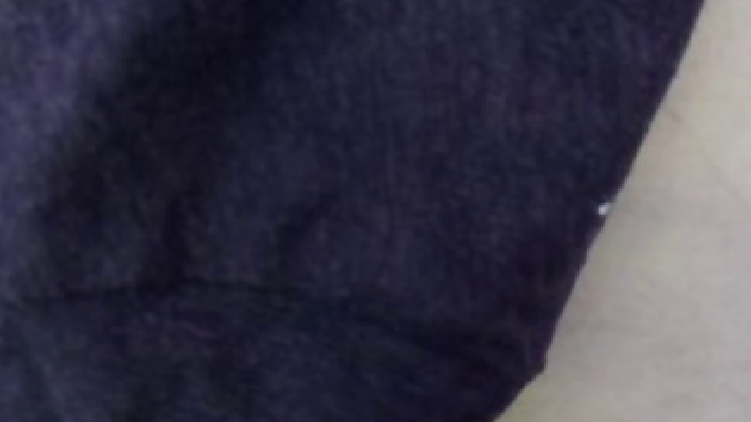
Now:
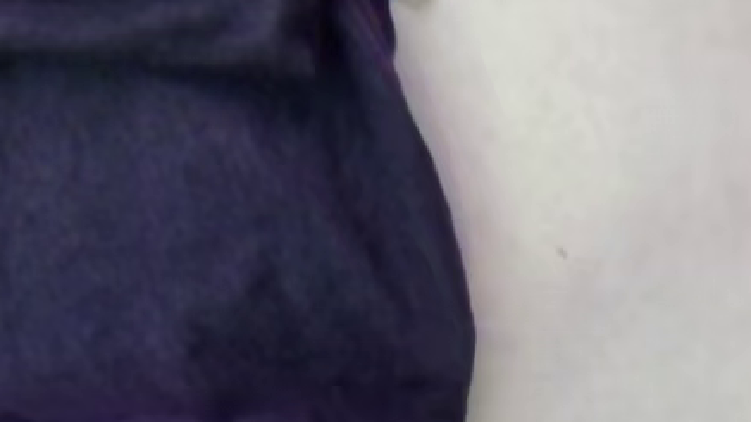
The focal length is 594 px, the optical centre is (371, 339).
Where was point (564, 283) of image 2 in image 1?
out of view
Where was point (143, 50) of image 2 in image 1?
out of view
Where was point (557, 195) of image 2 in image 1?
out of view
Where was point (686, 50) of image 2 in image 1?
out of view
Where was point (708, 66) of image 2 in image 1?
out of view
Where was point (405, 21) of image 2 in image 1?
out of view
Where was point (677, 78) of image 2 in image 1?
out of view
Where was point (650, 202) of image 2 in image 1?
out of view
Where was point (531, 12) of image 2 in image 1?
out of view
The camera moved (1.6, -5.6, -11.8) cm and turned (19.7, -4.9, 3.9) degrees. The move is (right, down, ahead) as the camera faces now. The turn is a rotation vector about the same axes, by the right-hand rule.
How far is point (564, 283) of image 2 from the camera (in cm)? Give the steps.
Same point in image 1: out of view, so can't triangulate
Estimated depth ≈ 17.3 cm
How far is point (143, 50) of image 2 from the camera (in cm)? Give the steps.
Same point in image 1: out of view, so can't triangulate
Estimated depth ≈ 16.2 cm
